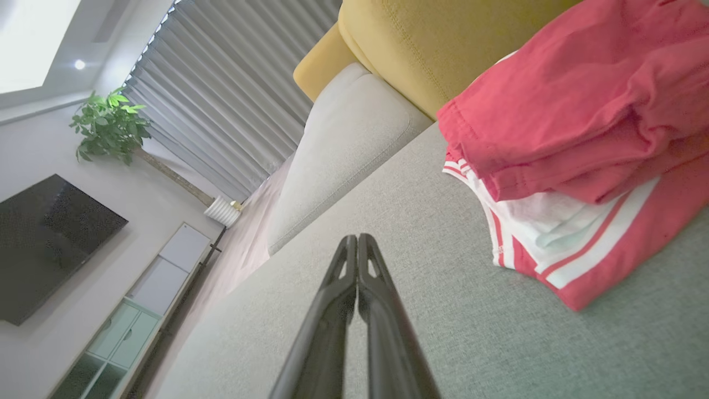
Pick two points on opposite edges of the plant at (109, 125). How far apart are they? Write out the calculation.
Real size: about 65.3 cm
Edges: (104, 97), (115, 158)
Apparent size = sqrt((115 - 104)^2 + (158 - 97)^2) = 62 px
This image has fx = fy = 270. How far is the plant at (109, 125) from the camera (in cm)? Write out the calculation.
Distance from the camera = focal length * real size / apparent size = 270 * 65.3 / 62 = 284.4 cm
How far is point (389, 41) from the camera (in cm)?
50.8
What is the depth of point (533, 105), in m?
0.164
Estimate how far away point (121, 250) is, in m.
2.498
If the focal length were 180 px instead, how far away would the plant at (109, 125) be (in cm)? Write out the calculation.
Distance from the camera = focal length * real size / apparent size = 180 * 65.3 / 62 = 189.6 cm
